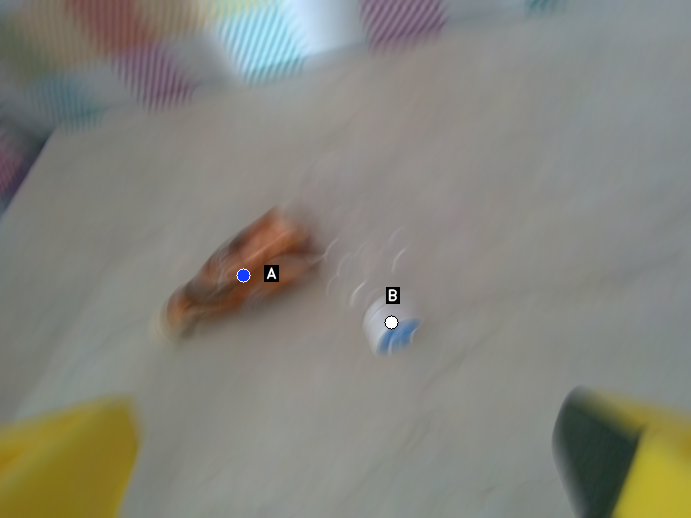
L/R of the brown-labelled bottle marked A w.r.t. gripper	left
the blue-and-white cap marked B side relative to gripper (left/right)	right
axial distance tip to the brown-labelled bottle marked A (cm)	23.0
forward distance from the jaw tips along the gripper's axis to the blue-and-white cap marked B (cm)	16.7
